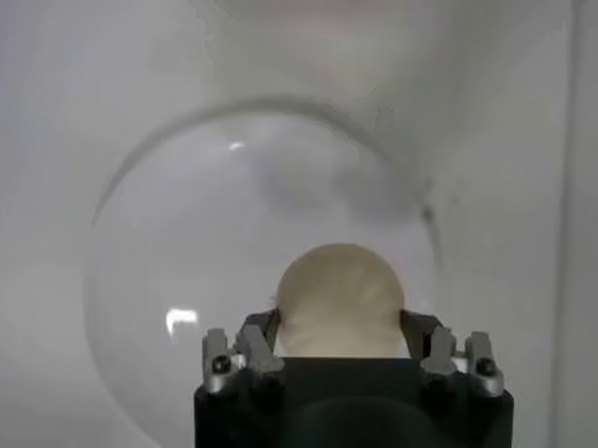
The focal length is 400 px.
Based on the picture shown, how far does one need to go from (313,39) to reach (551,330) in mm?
387

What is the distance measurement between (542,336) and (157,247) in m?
0.400

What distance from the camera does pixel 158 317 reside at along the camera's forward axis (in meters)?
0.372

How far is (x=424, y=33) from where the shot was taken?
1.300 ft

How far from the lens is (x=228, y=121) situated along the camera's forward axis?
1.229ft

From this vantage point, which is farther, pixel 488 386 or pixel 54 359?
pixel 54 359

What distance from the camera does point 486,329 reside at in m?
0.400

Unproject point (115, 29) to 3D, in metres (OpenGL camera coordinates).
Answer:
(-0.169, 0.179, -0.376)

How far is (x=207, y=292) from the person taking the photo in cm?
37.6

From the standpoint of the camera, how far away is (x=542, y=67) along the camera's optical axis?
405 millimetres

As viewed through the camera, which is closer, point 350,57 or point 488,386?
point 488,386

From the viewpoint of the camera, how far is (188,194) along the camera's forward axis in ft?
1.220

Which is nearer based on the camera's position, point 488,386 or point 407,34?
point 488,386

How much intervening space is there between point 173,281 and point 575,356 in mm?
419

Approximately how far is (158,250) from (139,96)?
143 millimetres

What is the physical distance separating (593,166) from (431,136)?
0.178m

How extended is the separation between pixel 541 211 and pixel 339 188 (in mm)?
220

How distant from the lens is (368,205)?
1.235ft

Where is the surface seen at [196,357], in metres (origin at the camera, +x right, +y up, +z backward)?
(-0.095, -0.124, -0.375)

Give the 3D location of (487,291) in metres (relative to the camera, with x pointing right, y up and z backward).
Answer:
(0.195, -0.070, -0.401)

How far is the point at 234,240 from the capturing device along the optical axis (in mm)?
378
